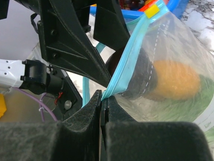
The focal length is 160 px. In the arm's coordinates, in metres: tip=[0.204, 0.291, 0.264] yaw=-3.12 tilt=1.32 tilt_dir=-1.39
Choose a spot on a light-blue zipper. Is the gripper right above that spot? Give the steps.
Light-blue zipper: at (131, 57)
Where the gripper would land: (168, 119)
Offset right in the image ≈ 0.034 m, ignoring height (the point only appears left of the landing spot because of the viewpoint)
Offset up in the image ≈ 0.023 m
Image right, in the arm's axes = (cos(yaw), sin(yaw)) = (cos(-3.12), sin(-3.12)) = (-1.000, -0.022)
Image up, in the arm's axes = (-sin(yaw), cos(yaw)) = (0.022, -1.000)
Move = offset right × image right + offset up × image up = 0.034 × (-1.000, -0.022) + 0.023 × (0.022, -1.000) = (-0.033, -0.024) m
New position = tip + move = (0.204, 0.291) + (-0.033, -0.024) = (0.171, 0.267) m
Length of the move = √((-0.033)² + (-0.024)²) = 0.041 m
Lined up (within 0.02 m)? 0.041 ≥ 0.02, so no
